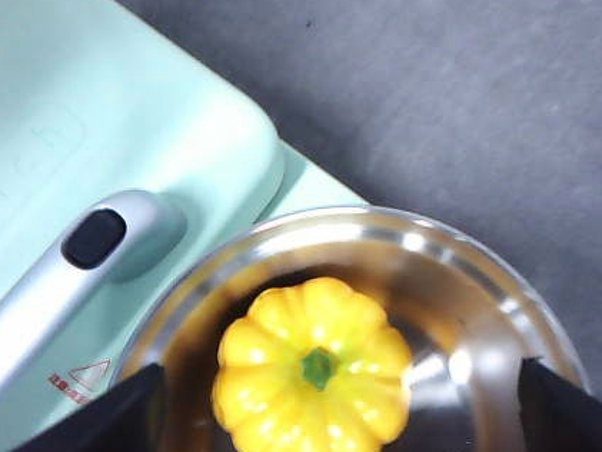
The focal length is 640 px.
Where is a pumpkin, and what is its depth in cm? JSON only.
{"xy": [312, 378], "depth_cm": 23.8}
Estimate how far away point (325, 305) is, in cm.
24.8
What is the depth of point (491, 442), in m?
0.25
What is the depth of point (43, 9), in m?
0.29
